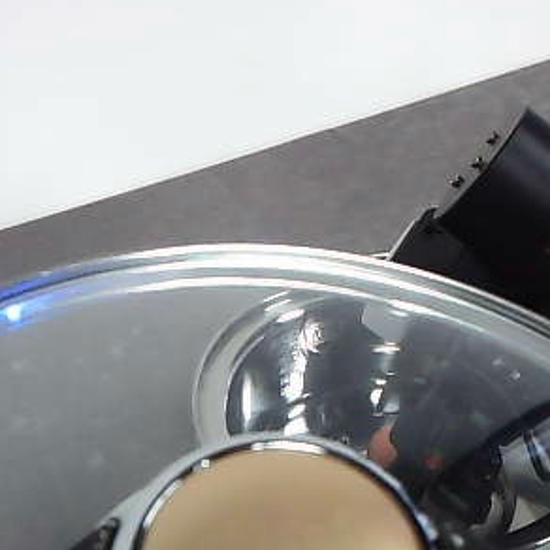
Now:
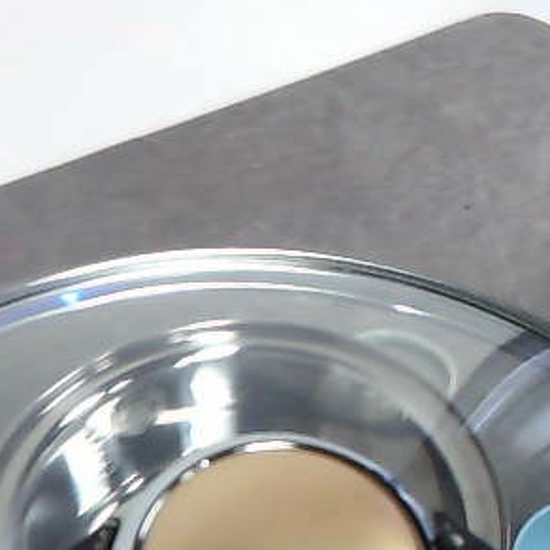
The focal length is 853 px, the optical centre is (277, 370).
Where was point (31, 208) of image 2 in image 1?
[234, 185]
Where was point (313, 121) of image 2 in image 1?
[492, 117]
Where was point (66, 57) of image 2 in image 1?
[275, 55]
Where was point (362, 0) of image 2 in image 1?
[548, 7]
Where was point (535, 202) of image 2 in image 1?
out of view
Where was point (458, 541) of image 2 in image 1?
on the gripper
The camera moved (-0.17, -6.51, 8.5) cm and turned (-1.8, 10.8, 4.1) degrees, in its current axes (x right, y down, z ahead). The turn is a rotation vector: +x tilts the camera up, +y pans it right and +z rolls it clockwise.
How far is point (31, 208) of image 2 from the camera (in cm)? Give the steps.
In image 1: (234, 185)
Lens distortion: small
Without the rotation = (234, 185) rotated by (1.8, -10.8, -4.1) degrees = (54, 160)
Shift in y = 160 - 208 = -48 px
Pixels from centre = 160 - 370 = -210 px
Depth = (focal length * move down - pixels from centre * move ahead) / shift = (853 * (-6.51) - (-210) * 8.5) / (-48) = (-5553.03 - (-1785)) / (-48) = -3768.03 / (-48) = 78.5 cm
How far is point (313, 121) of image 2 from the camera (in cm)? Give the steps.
In image 1: (492, 117)
Lens distortion: small
Without the rotation = (492, 117) rotated by (1.8, -10.8, -4.1) degrees = (309, 86)
Shift in y = 86 - 121 = -35 px
Pixels from centre = 86 - 370 = -284 px
Depth = (focal length * move down - pixels from centre * move ahead) / shift = (853 * (-6.51) - (-284) * 8.5) / (-35) = (-5553.03 - (-2414)) / (-35) = -3139.03 / (-35) = 89.7 cm
